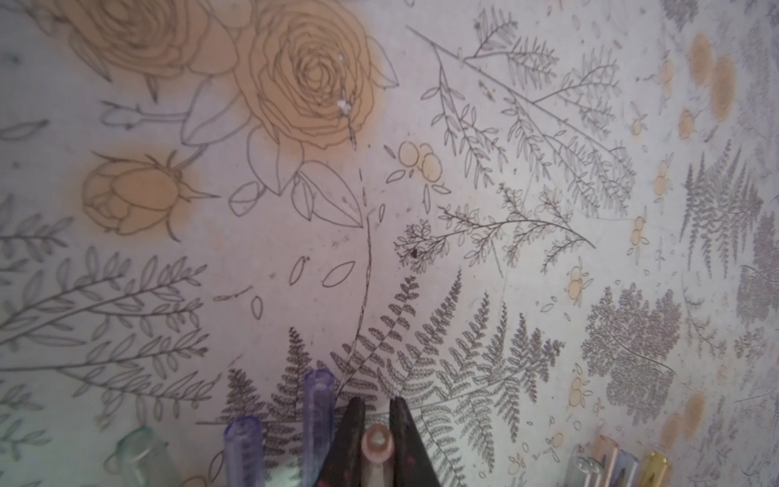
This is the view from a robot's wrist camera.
<question>lateral delta fingertips to the pink cover at (376,440)
[centimetres]</question>
<answer>Left 0.1cm.</answer>
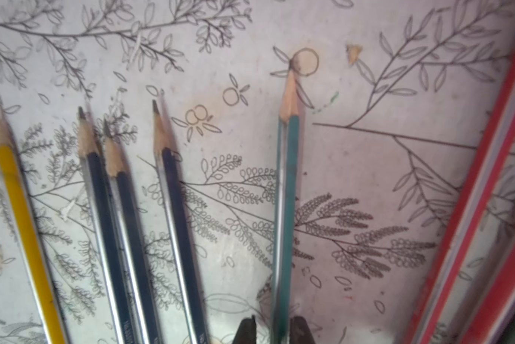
<question>lateral delta fingertips to the bared teal pencil at (285,204)
[centimetres]</question>
<answer>Right 0.4cm.</answer>
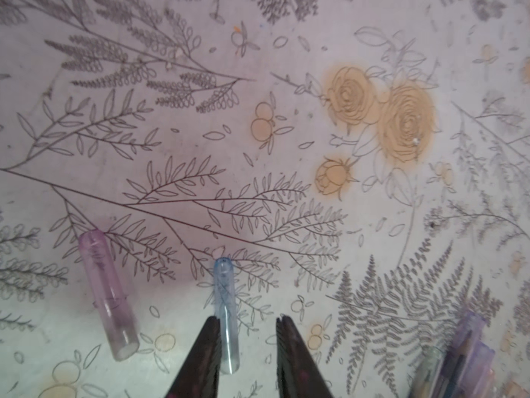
<question>lateral delta fingertips to the pink cap at (106,292)
[centimetres]</question>
<answer>Left 5.5cm.</answer>
